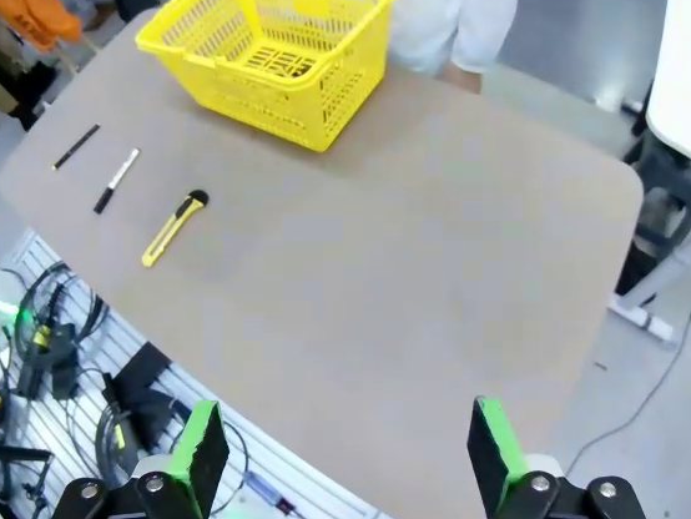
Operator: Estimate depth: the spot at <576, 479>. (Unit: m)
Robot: 1.196m.
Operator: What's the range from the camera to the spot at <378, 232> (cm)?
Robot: 60.8cm.
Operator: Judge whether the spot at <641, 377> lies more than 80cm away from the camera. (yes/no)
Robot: Yes.
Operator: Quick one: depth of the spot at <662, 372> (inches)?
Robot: 50.2in.
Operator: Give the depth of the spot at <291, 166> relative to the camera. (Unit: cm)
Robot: 67.6cm.
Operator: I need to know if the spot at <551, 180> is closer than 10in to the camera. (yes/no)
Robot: No.
